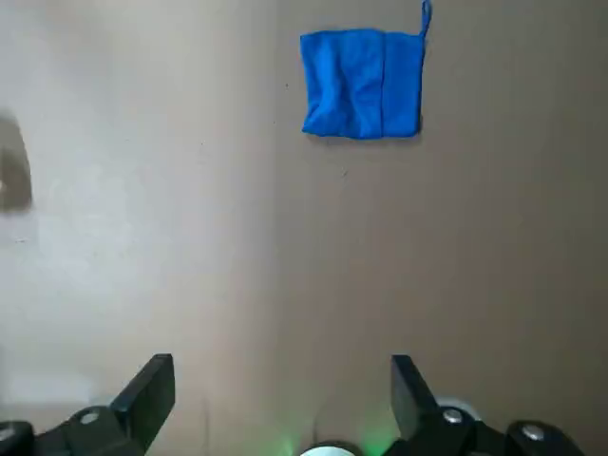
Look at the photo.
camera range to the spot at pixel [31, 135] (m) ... 0.57
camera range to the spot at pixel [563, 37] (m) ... 0.51
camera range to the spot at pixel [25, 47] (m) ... 0.53
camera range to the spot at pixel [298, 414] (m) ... 0.68
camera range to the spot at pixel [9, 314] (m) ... 0.64
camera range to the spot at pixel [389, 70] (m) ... 0.53
